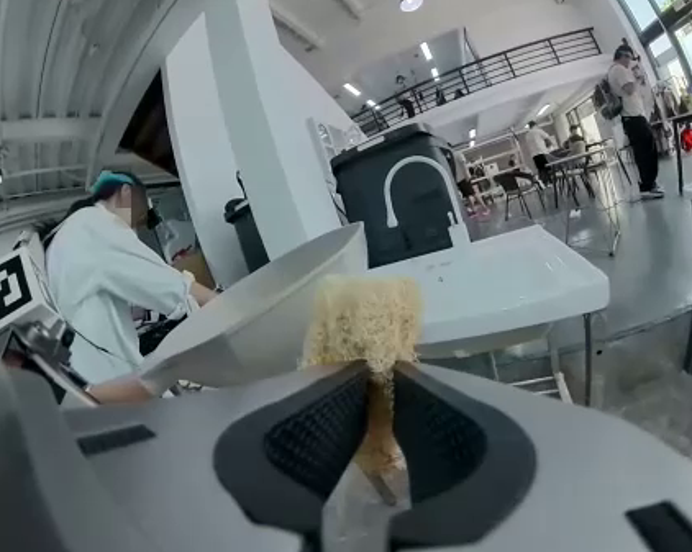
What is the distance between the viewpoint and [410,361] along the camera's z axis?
10.9 cm

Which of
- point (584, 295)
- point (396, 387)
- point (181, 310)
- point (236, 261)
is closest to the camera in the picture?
point (396, 387)

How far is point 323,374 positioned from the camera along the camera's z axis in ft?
0.330

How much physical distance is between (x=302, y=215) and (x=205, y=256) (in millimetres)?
1056

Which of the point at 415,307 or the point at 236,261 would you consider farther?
the point at 236,261

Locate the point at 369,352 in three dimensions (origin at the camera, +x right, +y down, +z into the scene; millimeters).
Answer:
(10, 35, 111)

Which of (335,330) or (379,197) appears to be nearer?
(335,330)

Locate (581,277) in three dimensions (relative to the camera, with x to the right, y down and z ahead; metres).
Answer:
(0.386, 0.016, 0.302)

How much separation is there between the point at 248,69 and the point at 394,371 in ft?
3.470

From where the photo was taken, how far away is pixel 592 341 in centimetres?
30.7

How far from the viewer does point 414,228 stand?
1.052 metres

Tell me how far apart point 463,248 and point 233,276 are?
149.0cm

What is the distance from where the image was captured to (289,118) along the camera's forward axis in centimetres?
84.1

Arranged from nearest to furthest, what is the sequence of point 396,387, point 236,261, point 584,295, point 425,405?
point 425,405, point 396,387, point 584,295, point 236,261

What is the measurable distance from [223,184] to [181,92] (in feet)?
2.597

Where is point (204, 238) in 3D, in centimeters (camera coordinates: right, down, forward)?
(-93.2, -22.3, 153.1)

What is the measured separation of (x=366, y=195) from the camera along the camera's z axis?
1.092 metres

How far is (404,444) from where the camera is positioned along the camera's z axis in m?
0.099

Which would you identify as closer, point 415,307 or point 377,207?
point 415,307

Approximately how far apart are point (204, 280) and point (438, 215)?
1.469 meters

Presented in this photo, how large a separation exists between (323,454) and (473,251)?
2.501 feet

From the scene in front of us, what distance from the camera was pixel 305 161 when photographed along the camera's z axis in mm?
887

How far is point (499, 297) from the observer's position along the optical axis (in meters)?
0.396
